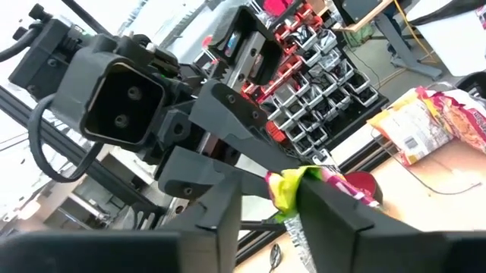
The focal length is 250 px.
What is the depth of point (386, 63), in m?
2.678
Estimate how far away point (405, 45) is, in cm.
211.8
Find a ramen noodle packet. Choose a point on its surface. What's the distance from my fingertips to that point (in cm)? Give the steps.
Where the fingertips would meet: at (268, 179), depth ≈ 10.9 cm
Ramen noodle packet: at (405, 123), depth ≈ 48.1 cm
Ahead = object depth - fingertip depth = 48.1 - 10.9 = 37.2 cm
Right of the fingertips ≈ 30.8 cm
Down from the fingertips ≈ -4.6 cm
Distance = √(ahead² + right² + down²) = √(37.2² + 30.8² + (-4.6)²) = 48.5 cm
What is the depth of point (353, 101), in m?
2.127
